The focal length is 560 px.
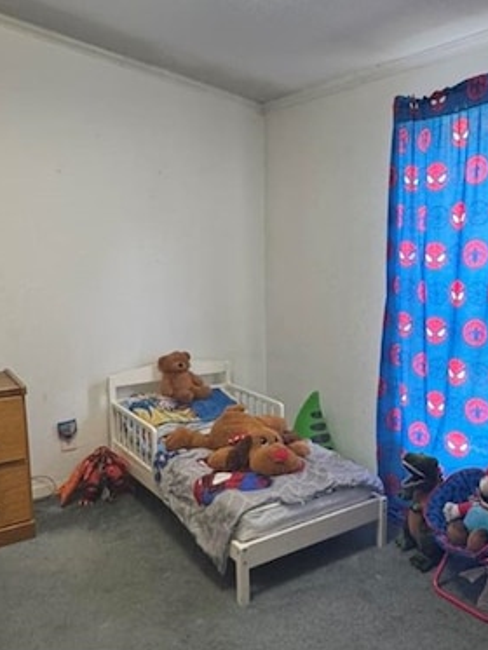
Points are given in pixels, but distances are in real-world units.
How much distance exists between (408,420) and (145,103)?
2.39 m

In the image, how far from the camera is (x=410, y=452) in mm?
2798

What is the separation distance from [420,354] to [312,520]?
0.99 metres

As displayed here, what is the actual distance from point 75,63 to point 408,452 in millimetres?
2745

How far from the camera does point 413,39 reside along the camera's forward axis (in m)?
2.64

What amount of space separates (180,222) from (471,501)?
2371 millimetres

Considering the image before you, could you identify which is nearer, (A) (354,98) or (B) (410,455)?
(B) (410,455)

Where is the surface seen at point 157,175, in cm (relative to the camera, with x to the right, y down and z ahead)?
(-51, -92, 354)

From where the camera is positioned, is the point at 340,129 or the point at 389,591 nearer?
the point at 389,591

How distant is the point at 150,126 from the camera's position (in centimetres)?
348

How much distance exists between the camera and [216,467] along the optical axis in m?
2.65

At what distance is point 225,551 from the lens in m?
2.30

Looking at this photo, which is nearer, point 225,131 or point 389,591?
point 389,591

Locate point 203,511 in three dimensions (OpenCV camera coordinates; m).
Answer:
(-0.16, 0.80, 2.46)

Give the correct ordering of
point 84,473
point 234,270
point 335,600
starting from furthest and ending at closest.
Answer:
point 234,270
point 84,473
point 335,600

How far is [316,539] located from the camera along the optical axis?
245 cm

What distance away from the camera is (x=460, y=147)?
8.27ft

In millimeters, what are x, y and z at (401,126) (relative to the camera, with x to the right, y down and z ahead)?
(816, -1009, 2801)

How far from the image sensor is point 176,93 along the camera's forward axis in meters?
3.56

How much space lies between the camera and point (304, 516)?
2428 mm

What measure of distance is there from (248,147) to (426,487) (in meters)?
2.52

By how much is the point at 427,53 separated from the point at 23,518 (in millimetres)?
3002

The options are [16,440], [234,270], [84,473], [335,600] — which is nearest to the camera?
[335,600]
